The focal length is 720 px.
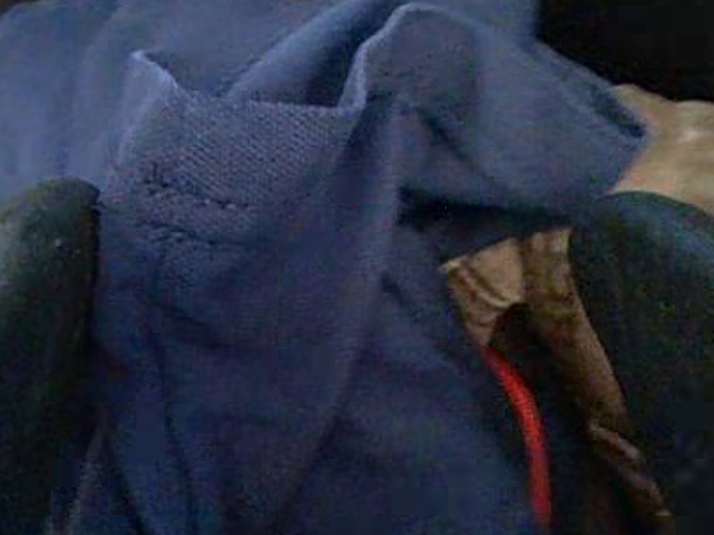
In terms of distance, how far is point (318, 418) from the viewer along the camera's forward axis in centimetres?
9.4

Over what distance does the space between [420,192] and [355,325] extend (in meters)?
0.026

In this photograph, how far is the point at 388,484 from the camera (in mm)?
97

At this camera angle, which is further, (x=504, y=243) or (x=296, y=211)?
(x=504, y=243)

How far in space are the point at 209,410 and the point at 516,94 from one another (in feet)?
0.206

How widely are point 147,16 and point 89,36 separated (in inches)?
0.74

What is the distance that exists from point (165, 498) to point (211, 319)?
0.074ft

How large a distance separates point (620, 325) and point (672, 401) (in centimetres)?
1.3

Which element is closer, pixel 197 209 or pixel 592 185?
pixel 197 209

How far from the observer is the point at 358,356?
0.324 feet

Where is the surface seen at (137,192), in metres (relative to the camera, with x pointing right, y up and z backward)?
(-0.027, 0.009, -0.087)

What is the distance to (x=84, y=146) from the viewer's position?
4.82 inches

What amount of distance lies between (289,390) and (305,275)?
0.015m

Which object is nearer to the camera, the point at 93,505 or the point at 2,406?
the point at 2,406

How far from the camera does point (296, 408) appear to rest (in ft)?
0.308

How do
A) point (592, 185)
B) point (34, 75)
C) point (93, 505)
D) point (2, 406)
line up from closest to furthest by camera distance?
point (2, 406) < point (93, 505) < point (592, 185) < point (34, 75)

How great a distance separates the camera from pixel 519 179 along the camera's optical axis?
0.112m

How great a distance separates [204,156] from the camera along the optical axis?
3.42 inches

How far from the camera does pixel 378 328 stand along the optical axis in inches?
4.02

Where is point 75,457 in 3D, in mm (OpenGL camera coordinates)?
(-35, -24, -86)

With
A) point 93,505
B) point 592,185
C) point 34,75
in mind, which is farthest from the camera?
point 34,75

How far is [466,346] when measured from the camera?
0.110 meters

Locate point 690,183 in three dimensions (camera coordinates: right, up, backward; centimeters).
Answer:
(5.8, 1.5, -13.3)
